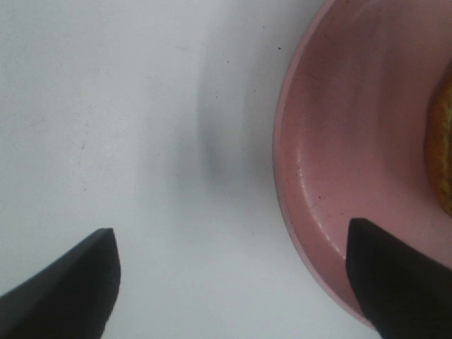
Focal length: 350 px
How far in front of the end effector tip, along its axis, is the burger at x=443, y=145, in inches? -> 2.5
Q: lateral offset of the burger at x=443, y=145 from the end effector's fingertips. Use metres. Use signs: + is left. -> -0.099
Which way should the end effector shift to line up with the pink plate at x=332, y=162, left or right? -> right
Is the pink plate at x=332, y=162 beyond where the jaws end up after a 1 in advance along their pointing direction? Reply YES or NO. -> YES
